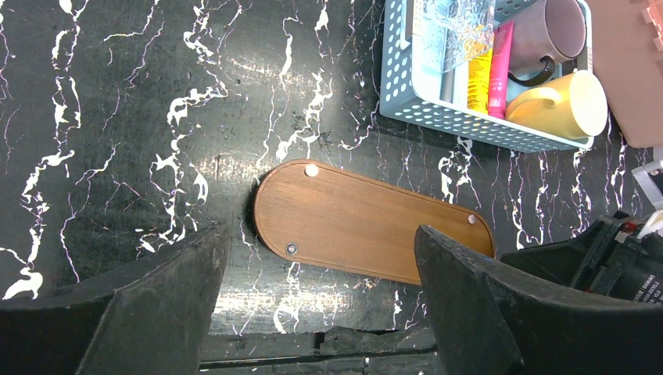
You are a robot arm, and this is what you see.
Tell me how much farther the gripper must advance to line up with the basket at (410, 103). Use centimetres. approx. 21.3 centimetres
The basket, relative to the gripper: left side or right side? right
